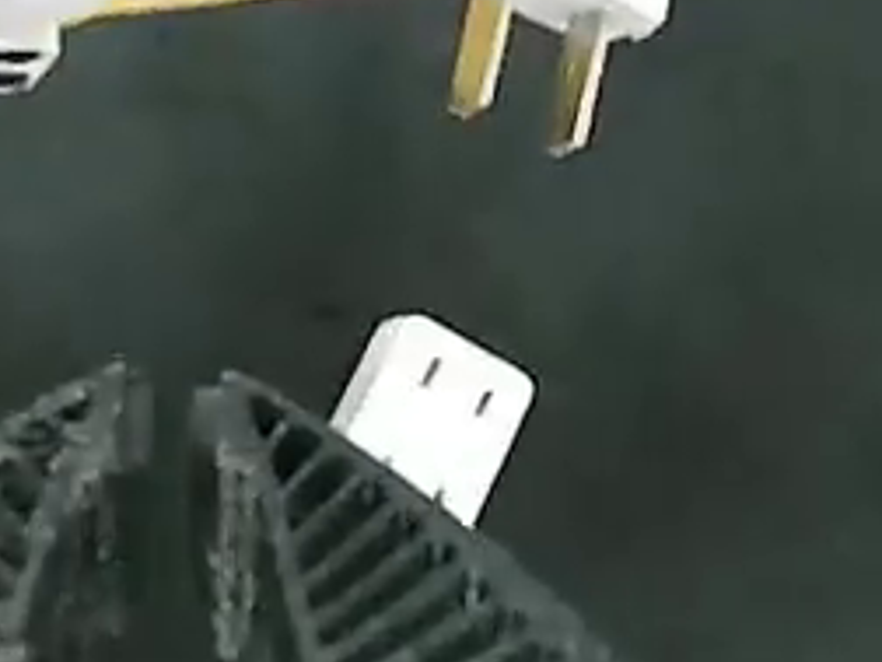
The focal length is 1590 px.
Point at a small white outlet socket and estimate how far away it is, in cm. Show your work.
Position in the image: (432, 411)
Opposite edges: (355, 367), (510, 456)
Span in the image = √((510 − 355)² + (456 − 367)²) = 179 px
Physical span ≈ 3.6 cm
Depth = focal length × physical span ÷ span in the image = 1590 × 3.6 ÷ 179 = 32.0 cm
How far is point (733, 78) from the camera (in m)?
0.340
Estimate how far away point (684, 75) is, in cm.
33.8
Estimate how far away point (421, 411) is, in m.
0.311
